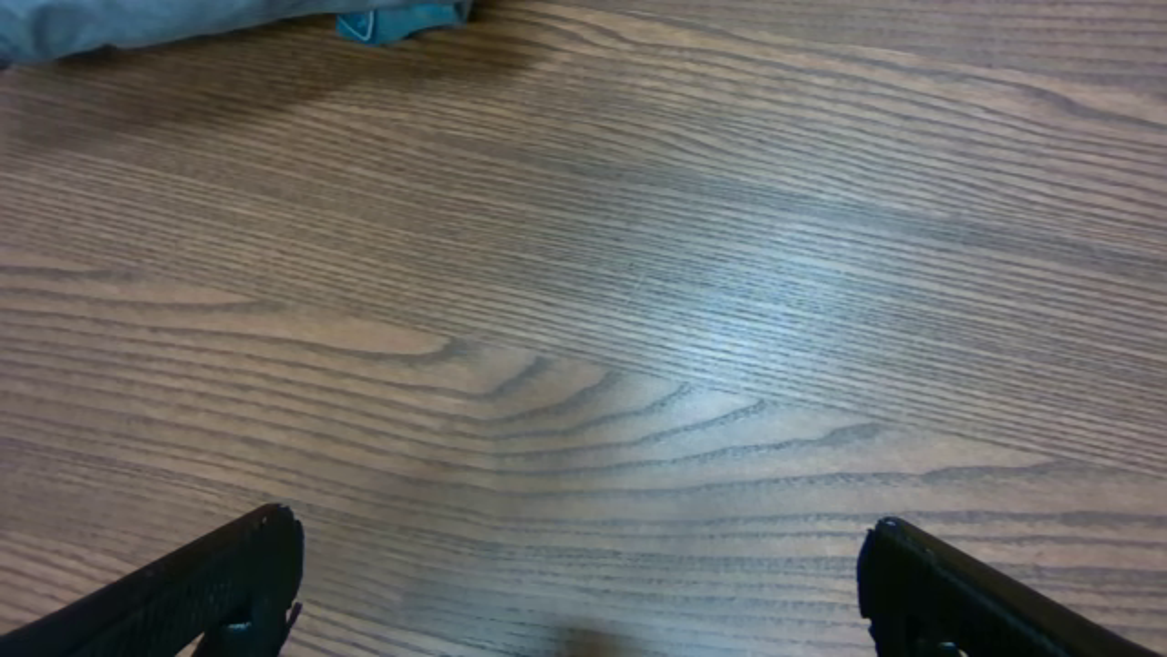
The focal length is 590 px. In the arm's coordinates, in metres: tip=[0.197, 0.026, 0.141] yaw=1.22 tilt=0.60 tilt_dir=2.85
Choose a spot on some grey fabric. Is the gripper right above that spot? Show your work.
Grey fabric: at (66, 35)
Spot straight below the gripper: (597, 463)
Gap right in the image ≈ -0.187 m
Gap up in the image ≈ 0.149 m
Image right, in the arm's axes = (cos(yaw), sin(yaw)) = (cos(1.22), sin(1.22)) = (0.344, 0.939)
Image up, in the arm's axes = (-sin(yaw), cos(yaw)) = (-0.939, 0.344)
Move = gap right * image right + gap up * image up = -0.187 * (0.344, 0.939) + 0.149 * (-0.939, 0.344) = (-0.204, -0.124) m
Goal = tip + move = (0.197, 0.026) + (-0.204, -0.124) = (-0.007, -0.098) m
Distance to move = sqrt((-0.204)^2 + (-0.124)^2) = 0.239 m
Lined up (within 0.02 m)? 0.239 >= 0.02, so no
